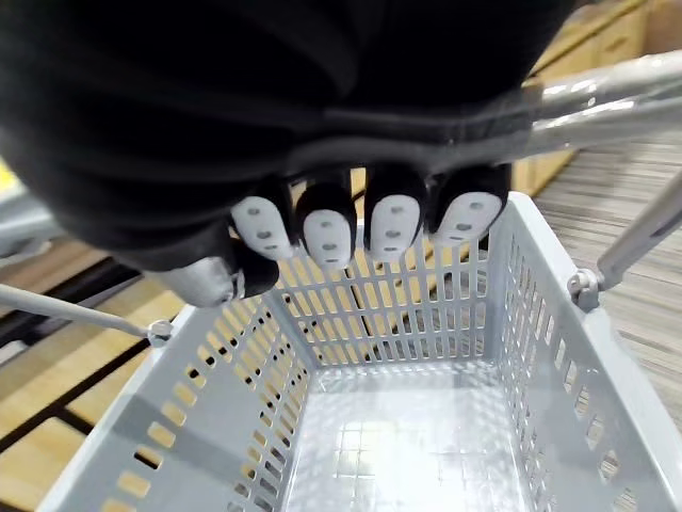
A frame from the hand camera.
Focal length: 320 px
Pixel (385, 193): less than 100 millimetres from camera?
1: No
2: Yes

2

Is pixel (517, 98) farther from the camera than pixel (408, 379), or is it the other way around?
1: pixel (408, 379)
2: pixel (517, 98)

1

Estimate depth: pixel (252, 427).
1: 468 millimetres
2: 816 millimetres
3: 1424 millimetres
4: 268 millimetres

4

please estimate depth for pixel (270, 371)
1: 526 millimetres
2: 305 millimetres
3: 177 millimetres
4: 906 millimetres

2

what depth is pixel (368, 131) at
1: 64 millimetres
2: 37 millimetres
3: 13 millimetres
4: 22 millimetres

1

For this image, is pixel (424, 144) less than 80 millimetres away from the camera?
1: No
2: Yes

2

